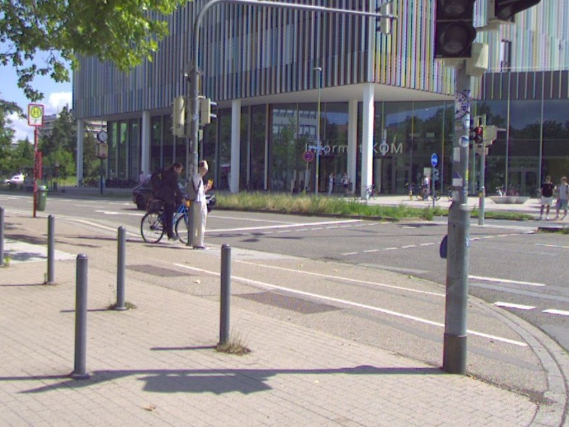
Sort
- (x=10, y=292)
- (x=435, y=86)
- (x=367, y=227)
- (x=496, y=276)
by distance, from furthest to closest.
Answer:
1. (x=435, y=86)
2. (x=367, y=227)
3. (x=496, y=276)
4. (x=10, y=292)

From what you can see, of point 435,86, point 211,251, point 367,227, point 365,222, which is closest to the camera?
point 211,251

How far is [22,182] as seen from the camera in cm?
6625

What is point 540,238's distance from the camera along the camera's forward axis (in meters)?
17.8

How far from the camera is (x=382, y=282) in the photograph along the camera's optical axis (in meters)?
10.3

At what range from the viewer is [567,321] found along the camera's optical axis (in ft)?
26.0

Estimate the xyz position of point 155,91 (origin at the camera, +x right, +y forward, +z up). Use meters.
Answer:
(-13.08, 67.13, 11.91)

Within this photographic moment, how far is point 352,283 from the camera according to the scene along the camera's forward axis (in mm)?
9807

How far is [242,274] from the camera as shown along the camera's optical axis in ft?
32.7

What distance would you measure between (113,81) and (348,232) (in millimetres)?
59230

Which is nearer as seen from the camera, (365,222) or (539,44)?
(365,222)

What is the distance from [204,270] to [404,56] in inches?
1735

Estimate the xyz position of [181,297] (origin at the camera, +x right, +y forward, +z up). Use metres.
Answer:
(-1.16, 7.51, -0.90)

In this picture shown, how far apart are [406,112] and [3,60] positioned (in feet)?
155

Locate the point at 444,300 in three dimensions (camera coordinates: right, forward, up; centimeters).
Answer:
(197, 899, -105)

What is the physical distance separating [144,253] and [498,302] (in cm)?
591

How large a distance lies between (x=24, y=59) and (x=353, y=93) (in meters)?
42.6

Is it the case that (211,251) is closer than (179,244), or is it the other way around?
(211,251)

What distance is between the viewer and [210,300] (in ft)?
24.4

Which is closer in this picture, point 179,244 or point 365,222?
point 179,244

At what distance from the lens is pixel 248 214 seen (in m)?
26.4

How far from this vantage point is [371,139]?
49928 millimetres

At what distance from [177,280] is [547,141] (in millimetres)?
55056
